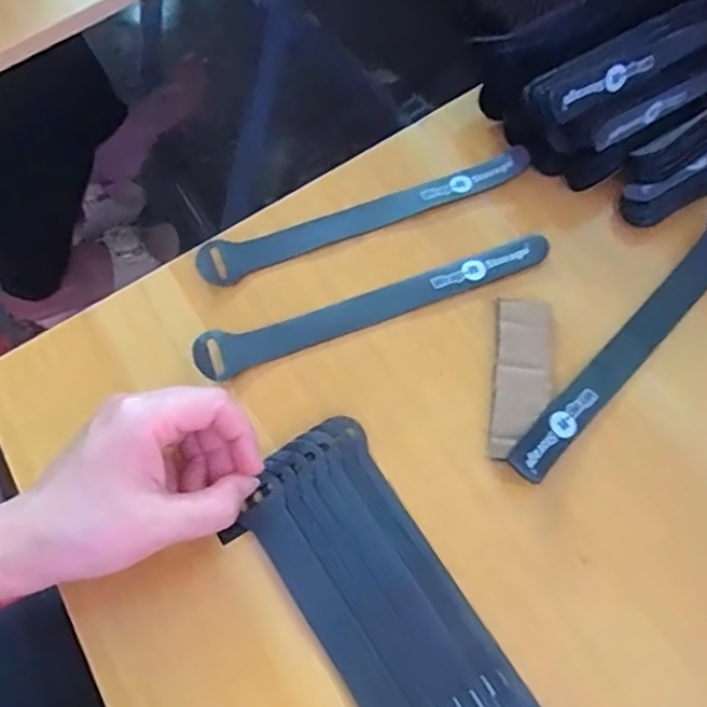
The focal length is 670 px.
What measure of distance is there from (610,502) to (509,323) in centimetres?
10.1

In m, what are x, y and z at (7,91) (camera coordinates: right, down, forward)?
(-0.305, -0.231, 0.587)

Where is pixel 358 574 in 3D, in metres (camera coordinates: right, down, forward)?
(0.002, 0.103, 0.311)

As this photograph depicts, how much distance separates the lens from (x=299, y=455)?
329 mm

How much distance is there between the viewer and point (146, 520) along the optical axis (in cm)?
28.5

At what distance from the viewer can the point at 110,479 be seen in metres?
0.279

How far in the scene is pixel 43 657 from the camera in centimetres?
35.8

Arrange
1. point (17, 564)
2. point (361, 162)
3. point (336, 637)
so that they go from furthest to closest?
point (361, 162) > point (336, 637) > point (17, 564)

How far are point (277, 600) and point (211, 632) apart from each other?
3.4 cm

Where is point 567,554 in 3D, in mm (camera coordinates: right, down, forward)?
(100, 94, 311)

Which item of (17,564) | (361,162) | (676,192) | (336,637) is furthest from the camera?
(361,162)

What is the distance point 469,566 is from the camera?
1.032ft

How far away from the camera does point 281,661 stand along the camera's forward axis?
1.019ft

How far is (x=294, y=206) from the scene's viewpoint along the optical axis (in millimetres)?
405

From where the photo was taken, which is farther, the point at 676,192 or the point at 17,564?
the point at 676,192

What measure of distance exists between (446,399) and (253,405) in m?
0.100

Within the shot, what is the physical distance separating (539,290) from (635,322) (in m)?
0.053

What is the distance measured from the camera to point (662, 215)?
1.226 feet

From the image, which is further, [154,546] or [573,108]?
[573,108]

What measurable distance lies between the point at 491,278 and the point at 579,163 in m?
0.082

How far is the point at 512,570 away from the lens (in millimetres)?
312

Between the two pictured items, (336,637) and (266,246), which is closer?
(336,637)

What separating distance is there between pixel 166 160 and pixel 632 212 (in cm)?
79.0
